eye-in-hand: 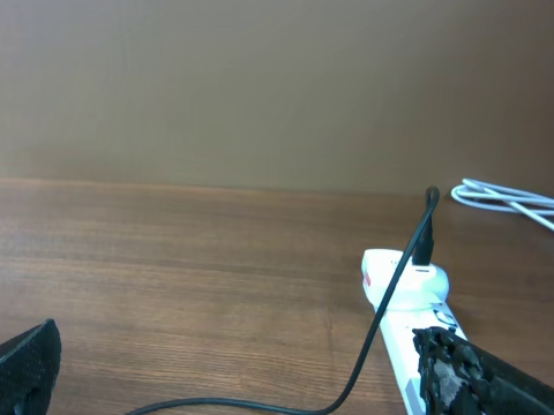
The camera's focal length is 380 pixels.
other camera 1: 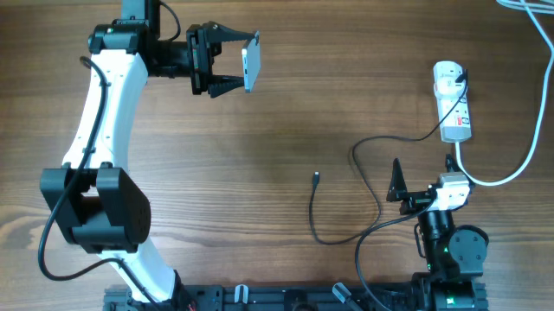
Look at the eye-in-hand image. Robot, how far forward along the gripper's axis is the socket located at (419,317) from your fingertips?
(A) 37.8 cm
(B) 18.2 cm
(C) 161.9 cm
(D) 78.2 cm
B
